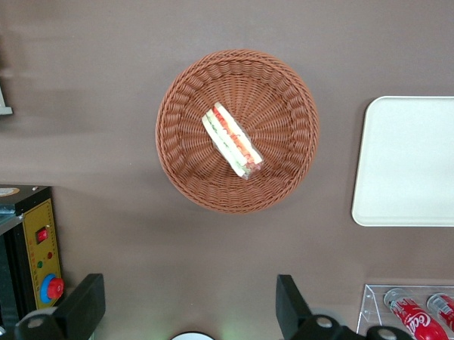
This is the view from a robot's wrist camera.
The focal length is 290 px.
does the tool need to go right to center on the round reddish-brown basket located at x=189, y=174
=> no
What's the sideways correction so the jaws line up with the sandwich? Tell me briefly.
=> Best guess: 4.3 centimetres to the right.
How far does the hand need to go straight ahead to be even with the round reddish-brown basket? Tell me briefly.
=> The round reddish-brown basket: 42.6 centimetres.
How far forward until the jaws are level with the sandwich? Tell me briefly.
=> I'd say 34.9 centimetres.
